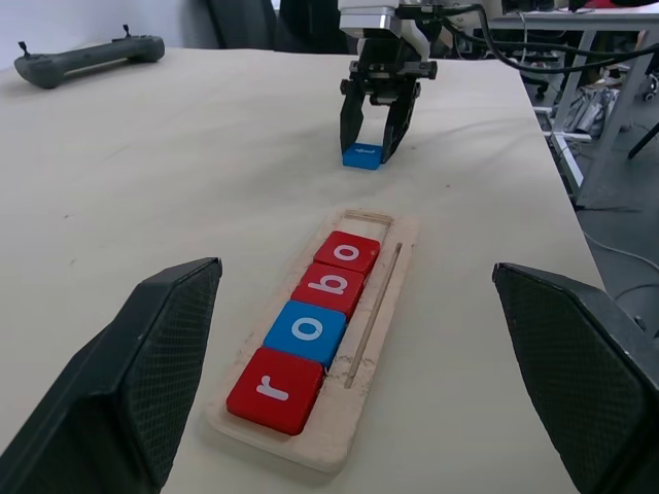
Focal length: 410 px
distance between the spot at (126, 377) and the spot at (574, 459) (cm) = 7.6
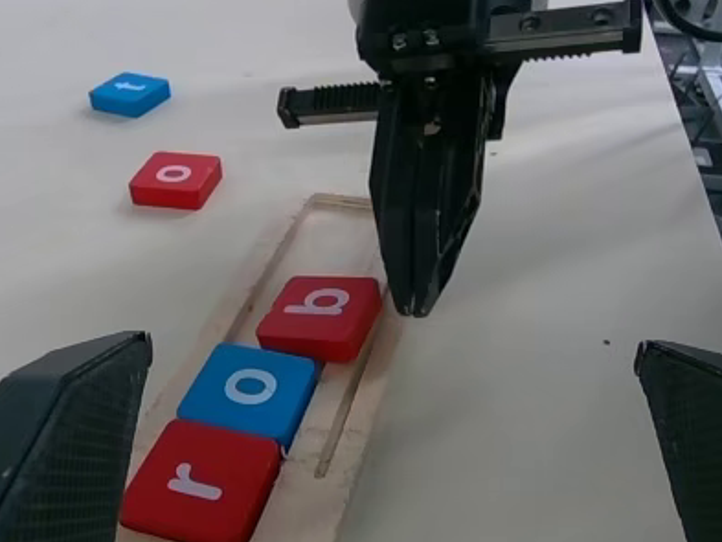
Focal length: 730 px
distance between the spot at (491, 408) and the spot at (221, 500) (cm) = 7.4
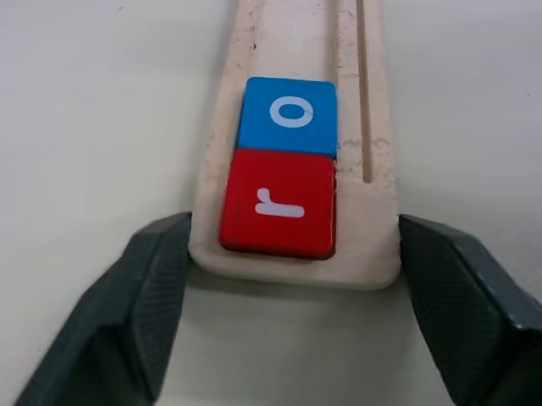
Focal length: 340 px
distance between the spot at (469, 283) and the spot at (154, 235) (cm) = 6.7
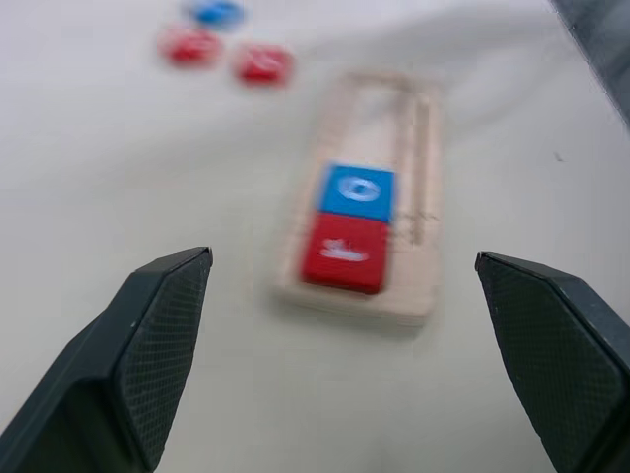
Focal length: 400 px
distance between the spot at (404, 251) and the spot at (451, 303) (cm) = 2.4
